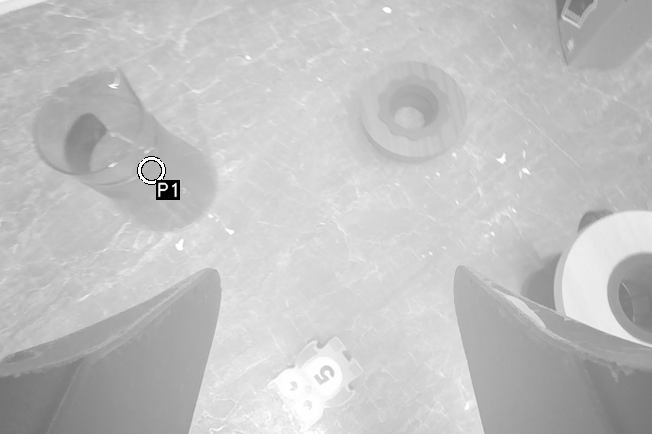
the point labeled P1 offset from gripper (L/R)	5.2 inches to the left
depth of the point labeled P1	11.3 inches
